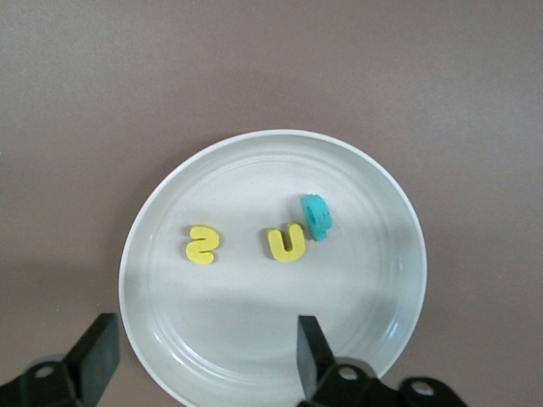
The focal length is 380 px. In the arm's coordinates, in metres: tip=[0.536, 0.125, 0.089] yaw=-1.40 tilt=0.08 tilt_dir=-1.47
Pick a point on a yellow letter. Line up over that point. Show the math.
Yellow letter: pixel (289, 252)
Going straight down, the gripper lands at: (206, 266)
Offset right in the picture ≈ 0.055 m
Offset up in the picture ≈ 0.010 m
Picture right, in the arm's axes = (cos(yaw), sin(yaw)) = (cos(-1.40), sin(-1.40)) = (0.170, -0.985)
Picture up, in the arm's axes = (-sin(yaw), cos(yaw)) = (0.985, 0.170)
Move = offset right × picture right + offset up × picture up = 0.055 × (0.170, -0.985) + 0.010 × (0.985, 0.170) = (0.019, -0.052) m
Target = tip + move = (0.536, 0.125) + (0.019, -0.052) = (0.555, 0.073) m
Distance to move = √(0.019² + (-0.052)²) = 0.055 m
Lined up before moving (within 0.02 m)? 0.055 ≥ 0.02, so no
